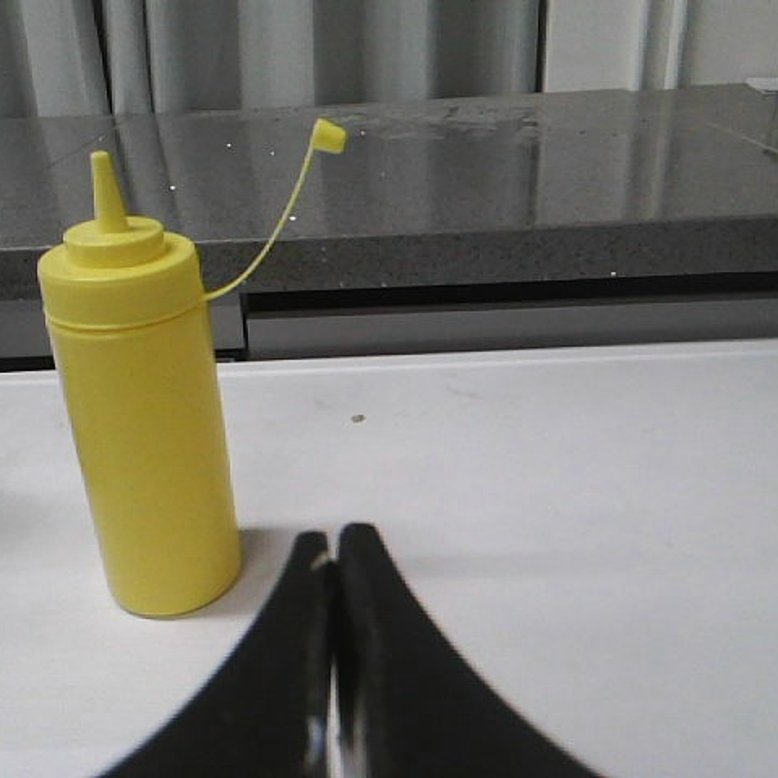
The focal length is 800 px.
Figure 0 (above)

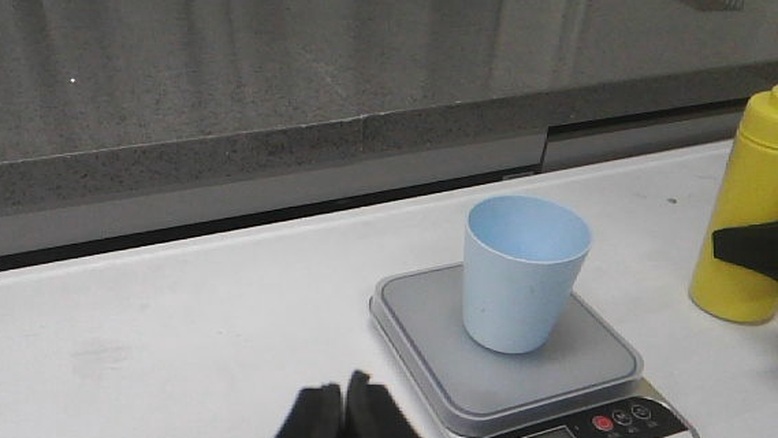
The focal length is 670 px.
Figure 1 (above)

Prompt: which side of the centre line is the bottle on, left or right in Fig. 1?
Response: Right.

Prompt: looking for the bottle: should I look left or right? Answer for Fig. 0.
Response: Left.

